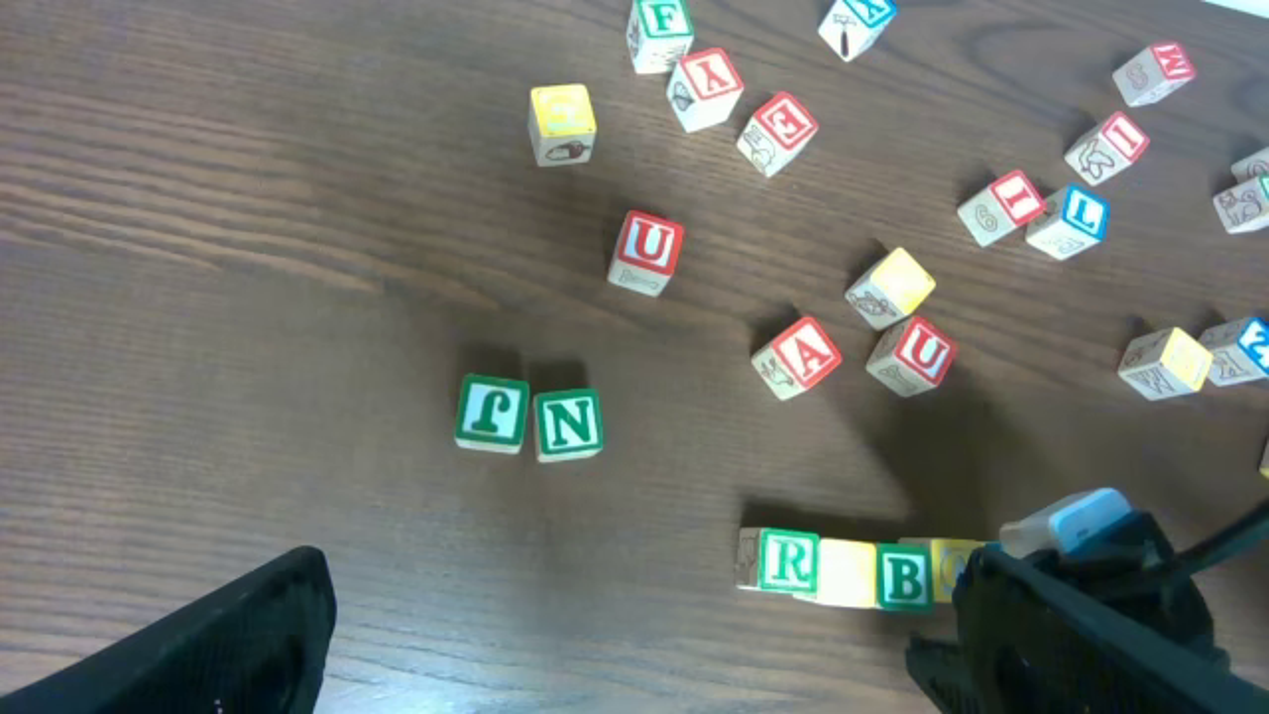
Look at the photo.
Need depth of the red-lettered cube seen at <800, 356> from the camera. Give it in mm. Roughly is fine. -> Approximately 331 mm
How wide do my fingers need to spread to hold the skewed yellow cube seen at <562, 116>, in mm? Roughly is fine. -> Approximately 34 mm
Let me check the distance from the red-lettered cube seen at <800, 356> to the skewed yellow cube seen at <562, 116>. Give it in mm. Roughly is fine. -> Approximately 177 mm
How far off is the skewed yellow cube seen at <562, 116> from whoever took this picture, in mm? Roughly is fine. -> Approximately 339 mm
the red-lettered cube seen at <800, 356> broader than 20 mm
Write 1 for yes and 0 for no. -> 1
